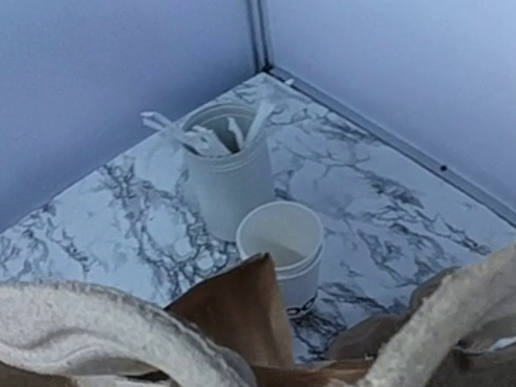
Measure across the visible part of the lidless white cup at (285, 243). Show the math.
True span ≈ 10.4 cm
Endpoints: (257, 208), (317, 284)
Span in pixels = sqrt((317 - 257)^2 + (284 - 208)^2) = 97 px
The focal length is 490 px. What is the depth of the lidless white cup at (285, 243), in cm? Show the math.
Depth = focal length * true span / span in pixels = 490 * 10.4 / 97 = 52.5 cm
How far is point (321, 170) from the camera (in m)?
0.738
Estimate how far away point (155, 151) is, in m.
0.789
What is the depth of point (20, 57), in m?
0.618
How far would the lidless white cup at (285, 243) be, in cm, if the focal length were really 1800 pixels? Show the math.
Depth = focal length * true span / span in pixels = 1800 * 10.4 / 97 = 193.0 cm
